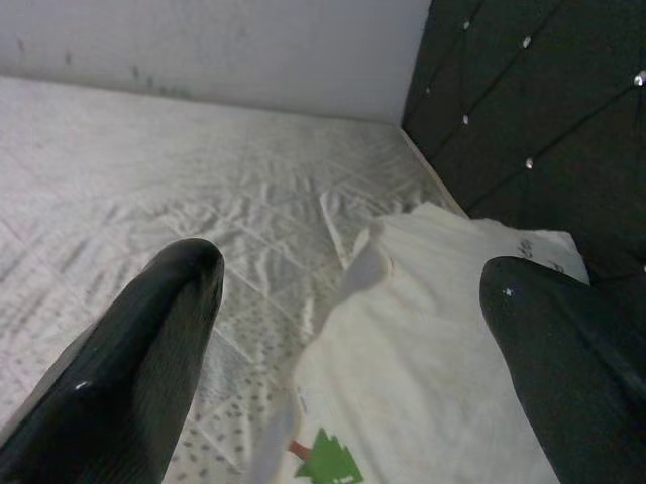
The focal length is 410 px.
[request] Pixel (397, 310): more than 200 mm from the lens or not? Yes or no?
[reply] yes
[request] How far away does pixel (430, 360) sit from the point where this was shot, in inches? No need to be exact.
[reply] 13 in
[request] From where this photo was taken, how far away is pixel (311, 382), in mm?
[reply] 358 mm
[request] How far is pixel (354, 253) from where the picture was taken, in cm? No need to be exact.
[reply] 59 cm
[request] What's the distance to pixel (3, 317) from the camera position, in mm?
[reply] 499 mm
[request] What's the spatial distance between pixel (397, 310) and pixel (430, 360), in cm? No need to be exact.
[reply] 7 cm
